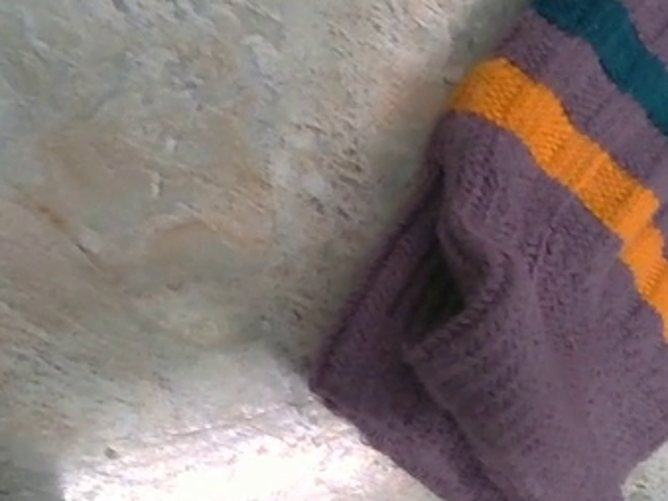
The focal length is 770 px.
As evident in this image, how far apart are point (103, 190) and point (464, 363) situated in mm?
53

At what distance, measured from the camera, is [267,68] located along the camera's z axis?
108mm

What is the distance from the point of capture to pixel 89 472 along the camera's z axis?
0.107 m

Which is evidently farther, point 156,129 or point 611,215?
point 611,215

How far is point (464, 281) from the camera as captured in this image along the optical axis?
112 mm

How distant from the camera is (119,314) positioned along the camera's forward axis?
0.105m

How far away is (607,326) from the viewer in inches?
5.28

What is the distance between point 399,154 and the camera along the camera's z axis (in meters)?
0.120

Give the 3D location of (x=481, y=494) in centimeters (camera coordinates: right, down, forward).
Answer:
(2.6, 4.2, 13.0)

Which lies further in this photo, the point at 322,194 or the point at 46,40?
the point at 322,194

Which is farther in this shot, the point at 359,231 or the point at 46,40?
the point at 359,231

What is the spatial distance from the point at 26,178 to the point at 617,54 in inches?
3.43

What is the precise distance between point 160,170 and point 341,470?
57 mm

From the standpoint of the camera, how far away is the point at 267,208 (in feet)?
0.368

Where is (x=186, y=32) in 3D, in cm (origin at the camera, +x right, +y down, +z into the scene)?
(-1.9, -2.8, 10.3)

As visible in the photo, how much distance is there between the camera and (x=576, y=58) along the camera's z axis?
0.116m

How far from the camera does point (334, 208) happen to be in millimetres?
117

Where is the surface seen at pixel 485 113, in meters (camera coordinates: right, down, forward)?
(0.022, -0.020, 0.114)

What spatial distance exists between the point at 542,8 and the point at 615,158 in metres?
0.026

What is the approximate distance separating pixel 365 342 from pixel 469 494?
3.6cm
